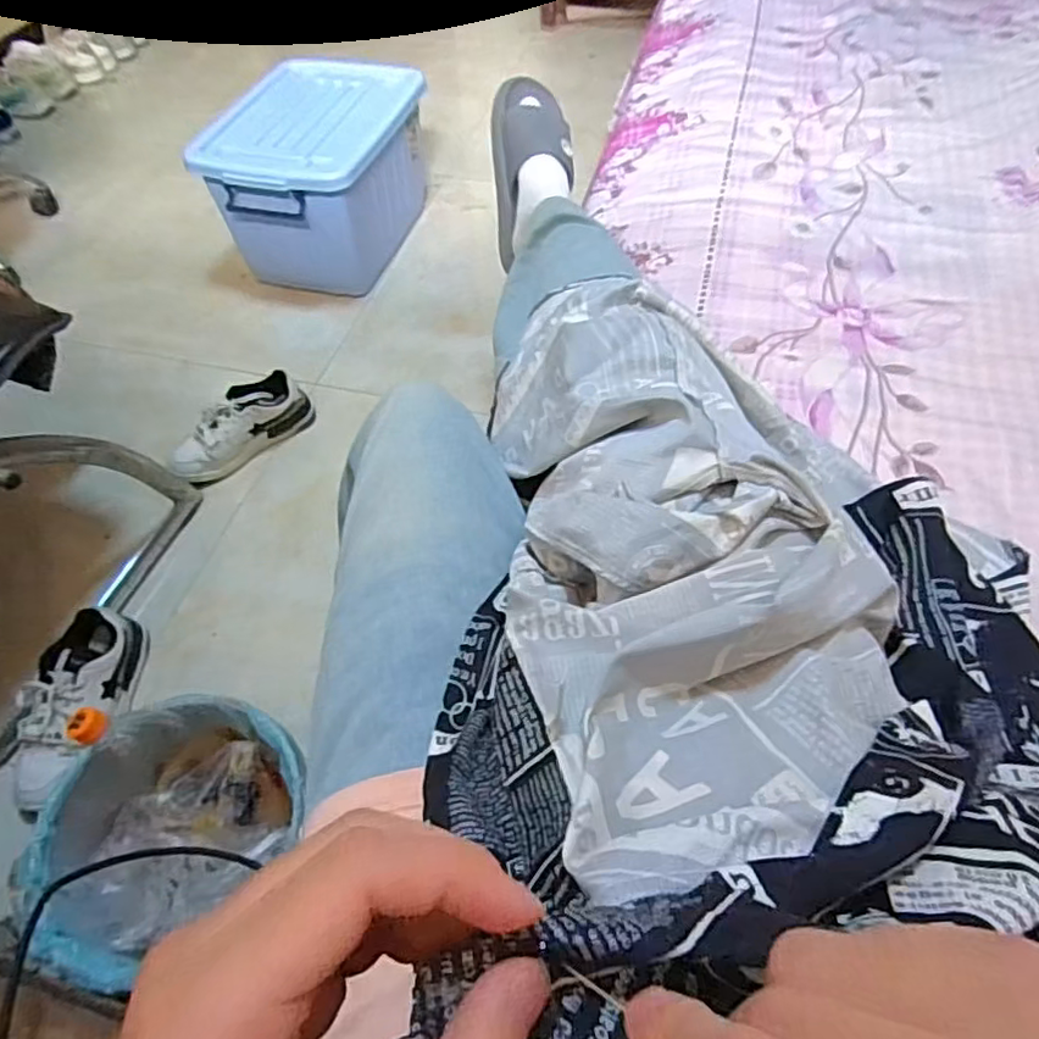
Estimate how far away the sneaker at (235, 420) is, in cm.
126.1
